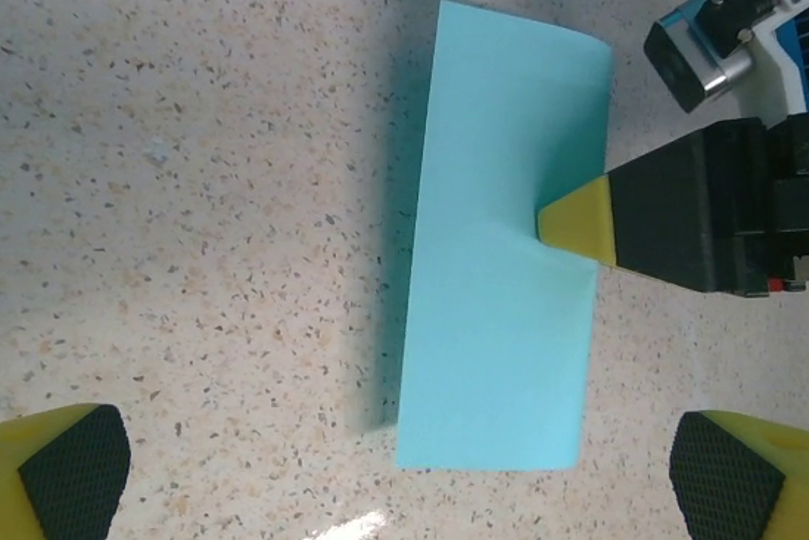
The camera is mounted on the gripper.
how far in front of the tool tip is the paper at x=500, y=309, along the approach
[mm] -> 137 millimetres
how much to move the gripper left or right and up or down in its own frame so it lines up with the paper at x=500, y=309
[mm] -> 43 millimetres right / 72 millimetres down
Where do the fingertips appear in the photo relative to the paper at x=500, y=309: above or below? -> below
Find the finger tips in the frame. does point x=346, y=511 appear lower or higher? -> lower
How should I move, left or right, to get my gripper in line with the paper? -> right
